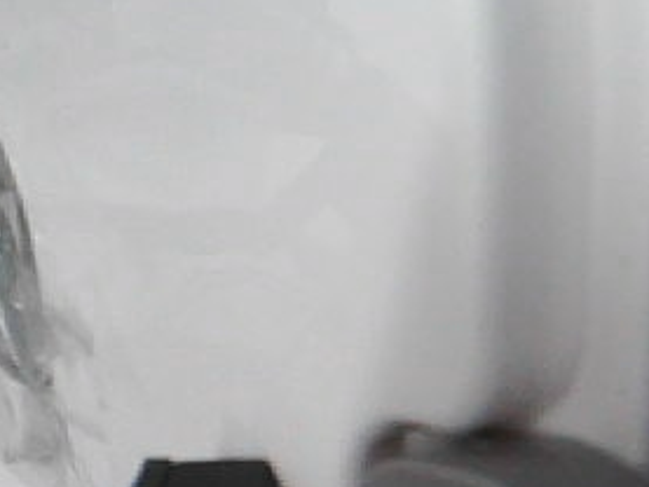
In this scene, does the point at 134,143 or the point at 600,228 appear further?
the point at 134,143

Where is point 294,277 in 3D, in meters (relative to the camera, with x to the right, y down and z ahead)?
(-0.003, 0.003, 0.116)

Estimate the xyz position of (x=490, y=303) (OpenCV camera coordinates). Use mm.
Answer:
(14, 5, 94)

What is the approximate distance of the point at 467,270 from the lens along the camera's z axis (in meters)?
0.095

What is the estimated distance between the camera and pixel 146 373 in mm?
147

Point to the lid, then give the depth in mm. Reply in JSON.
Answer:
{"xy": [235, 43], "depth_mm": 113}

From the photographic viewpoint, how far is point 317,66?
10.2 cm

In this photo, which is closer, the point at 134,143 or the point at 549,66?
the point at 549,66

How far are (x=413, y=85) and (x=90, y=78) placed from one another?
0.055 m

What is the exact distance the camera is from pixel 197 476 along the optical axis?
0.108m

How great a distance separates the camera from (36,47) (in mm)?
144

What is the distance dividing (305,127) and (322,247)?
0.45 inches

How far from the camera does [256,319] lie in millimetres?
120

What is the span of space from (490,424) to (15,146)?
8.5 cm

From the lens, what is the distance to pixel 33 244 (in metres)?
0.164

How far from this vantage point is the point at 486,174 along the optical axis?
90 millimetres
